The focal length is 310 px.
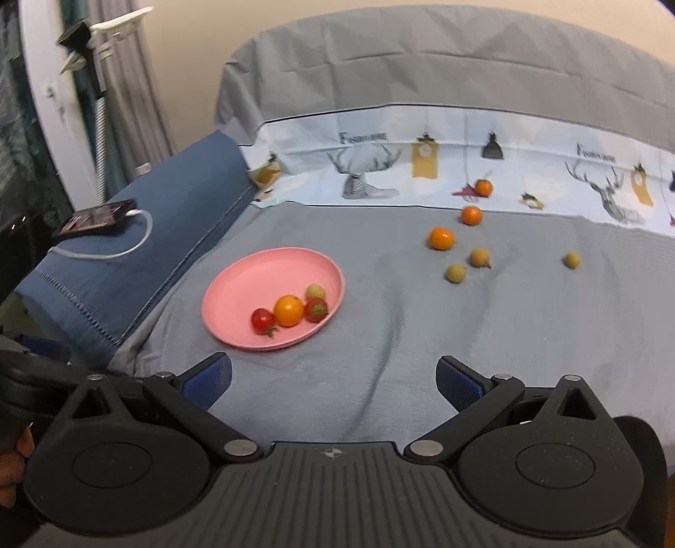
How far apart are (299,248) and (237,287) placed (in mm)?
114

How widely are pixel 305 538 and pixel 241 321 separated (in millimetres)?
396

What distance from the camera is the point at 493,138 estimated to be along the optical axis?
0.623 metres

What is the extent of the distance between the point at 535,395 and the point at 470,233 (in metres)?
0.476

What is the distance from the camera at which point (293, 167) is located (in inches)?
29.79

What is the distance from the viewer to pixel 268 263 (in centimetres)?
49.4

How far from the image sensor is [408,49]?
55.3cm

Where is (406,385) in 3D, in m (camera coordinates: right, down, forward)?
(0.073, 0.105, 0.305)

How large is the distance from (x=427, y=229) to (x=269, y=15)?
0.804 m

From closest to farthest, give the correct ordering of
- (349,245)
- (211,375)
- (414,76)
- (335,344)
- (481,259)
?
(211,375), (335,344), (481,259), (349,245), (414,76)

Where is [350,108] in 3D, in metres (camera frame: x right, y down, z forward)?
(0.038, -0.405, 0.658)

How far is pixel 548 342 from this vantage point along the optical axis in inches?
12.36

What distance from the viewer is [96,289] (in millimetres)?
325

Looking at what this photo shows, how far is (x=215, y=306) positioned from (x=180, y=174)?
0.293 m

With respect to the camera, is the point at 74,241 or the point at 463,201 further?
the point at 463,201

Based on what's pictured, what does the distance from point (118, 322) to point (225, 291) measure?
0.168m

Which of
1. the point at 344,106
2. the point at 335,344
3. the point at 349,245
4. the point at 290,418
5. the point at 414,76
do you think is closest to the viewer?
the point at 290,418

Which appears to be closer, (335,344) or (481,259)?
(335,344)

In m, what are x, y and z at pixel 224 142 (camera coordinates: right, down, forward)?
(-0.260, -0.330, 0.663)

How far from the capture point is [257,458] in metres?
0.055

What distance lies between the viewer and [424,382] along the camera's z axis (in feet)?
1.002

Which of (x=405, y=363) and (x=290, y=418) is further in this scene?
(x=405, y=363)

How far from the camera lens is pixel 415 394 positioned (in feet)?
0.974
